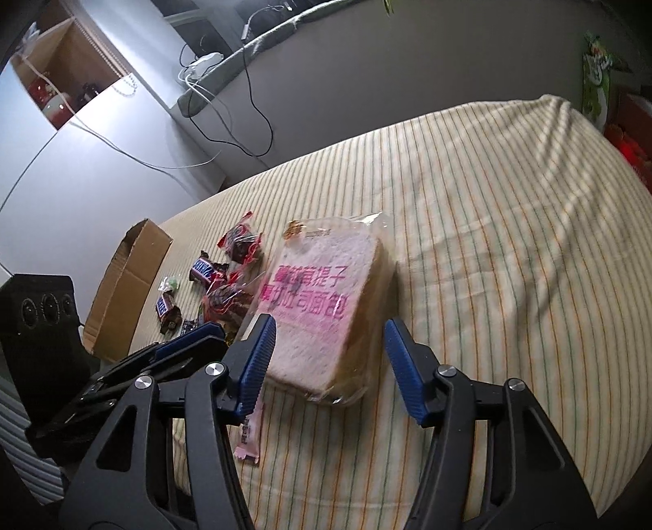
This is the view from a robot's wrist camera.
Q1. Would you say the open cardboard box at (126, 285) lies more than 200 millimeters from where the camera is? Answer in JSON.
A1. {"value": true}

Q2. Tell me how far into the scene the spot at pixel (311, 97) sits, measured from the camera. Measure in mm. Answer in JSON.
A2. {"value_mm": 526}

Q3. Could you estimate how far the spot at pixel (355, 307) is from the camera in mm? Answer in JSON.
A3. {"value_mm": 126}

